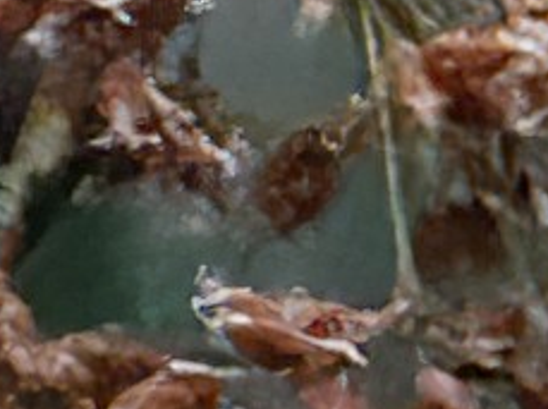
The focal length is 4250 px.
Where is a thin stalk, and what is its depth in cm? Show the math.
Location: (388, 149)
Endpoints: (364, 1), (412, 302)
Size in pixels = sqrt((412 - 364)^2 + (302 - 1)^2) = 305 px
True size: about 2.1 cm
Depth = focal length * true size / size in pixels = 4250 * 2.1 / 305 = 29.3 cm
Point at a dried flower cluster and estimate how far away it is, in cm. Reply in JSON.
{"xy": [295, 388], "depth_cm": 29.1}
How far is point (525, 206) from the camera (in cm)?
28.7
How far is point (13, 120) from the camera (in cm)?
29.0
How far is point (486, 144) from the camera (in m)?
0.29
